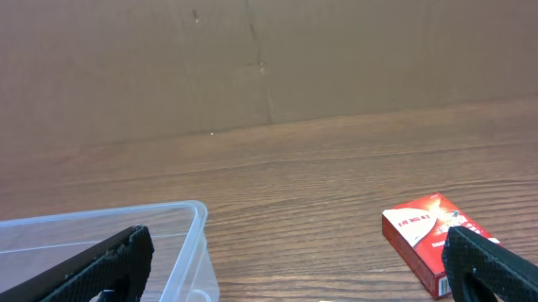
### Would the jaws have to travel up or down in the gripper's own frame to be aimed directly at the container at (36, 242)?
Down.

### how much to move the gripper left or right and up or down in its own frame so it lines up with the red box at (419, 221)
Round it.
12cm right; 14cm down.

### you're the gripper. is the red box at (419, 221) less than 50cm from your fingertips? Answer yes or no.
Yes.

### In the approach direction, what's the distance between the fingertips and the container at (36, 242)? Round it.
About 15cm.

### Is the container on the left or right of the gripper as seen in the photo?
Left.

